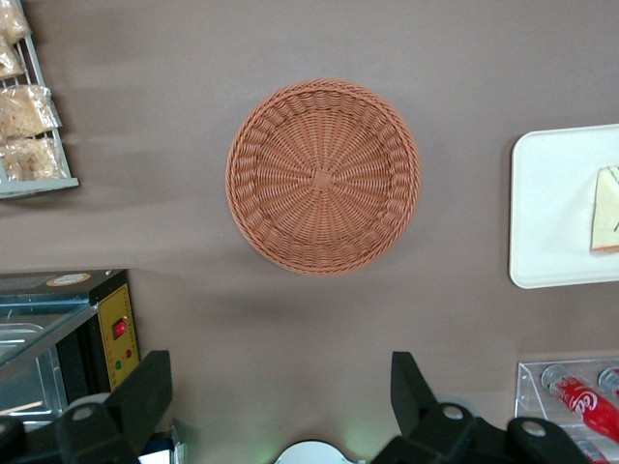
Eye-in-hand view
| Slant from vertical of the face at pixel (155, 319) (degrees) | 90 |
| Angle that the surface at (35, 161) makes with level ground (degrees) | 12 |
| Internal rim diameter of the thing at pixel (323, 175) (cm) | 27.5 |
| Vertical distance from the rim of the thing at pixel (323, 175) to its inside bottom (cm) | 4.5 |
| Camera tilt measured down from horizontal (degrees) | 79 |
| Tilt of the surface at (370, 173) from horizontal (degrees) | 1 |
